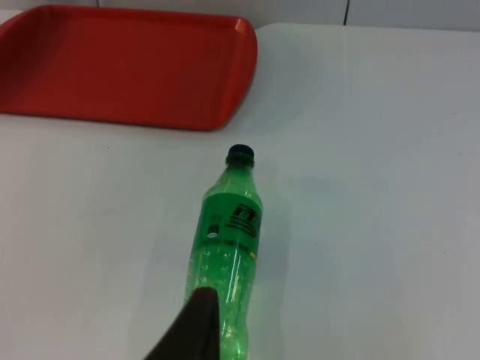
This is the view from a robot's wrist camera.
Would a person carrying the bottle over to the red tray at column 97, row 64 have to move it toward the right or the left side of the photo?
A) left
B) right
A
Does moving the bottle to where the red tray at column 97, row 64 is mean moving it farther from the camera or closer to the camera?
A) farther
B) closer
A
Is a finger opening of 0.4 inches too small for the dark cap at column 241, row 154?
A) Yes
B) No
A
